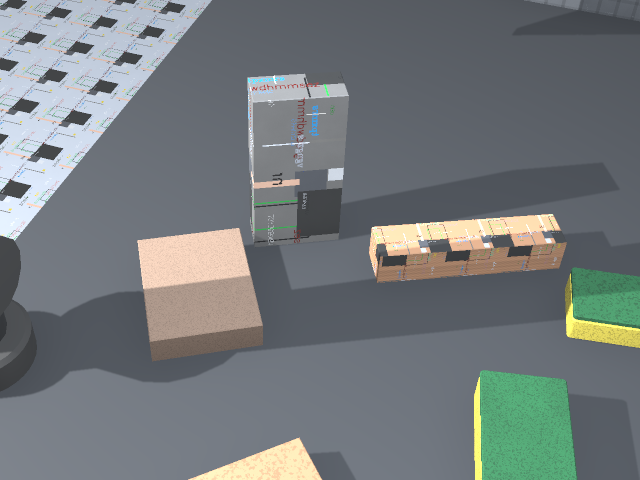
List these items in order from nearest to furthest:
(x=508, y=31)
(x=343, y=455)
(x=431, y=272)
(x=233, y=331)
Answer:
(x=343, y=455) → (x=233, y=331) → (x=431, y=272) → (x=508, y=31)

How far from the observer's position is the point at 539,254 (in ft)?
2.894

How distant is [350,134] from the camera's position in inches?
41.27

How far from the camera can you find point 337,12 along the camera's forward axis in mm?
1250

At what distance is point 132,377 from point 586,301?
1.350 feet

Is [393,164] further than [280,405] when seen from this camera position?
Yes

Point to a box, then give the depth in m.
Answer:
(296, 156), 0.835 m

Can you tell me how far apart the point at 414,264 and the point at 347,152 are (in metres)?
0.208

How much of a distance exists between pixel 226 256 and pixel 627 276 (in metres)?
0.377

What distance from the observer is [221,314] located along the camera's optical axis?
2.631 ft

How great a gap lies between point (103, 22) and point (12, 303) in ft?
7.358

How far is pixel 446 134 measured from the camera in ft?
3.464

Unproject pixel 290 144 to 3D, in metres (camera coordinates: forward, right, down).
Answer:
(0.824, -0.027, -0.087)

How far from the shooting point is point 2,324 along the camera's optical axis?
758 mm

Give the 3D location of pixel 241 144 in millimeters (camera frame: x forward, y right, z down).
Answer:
(1026, -89, -108)

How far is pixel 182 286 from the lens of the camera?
825 millimetres

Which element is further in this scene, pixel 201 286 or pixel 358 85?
pixel 358 85

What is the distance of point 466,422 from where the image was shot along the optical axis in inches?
30.03
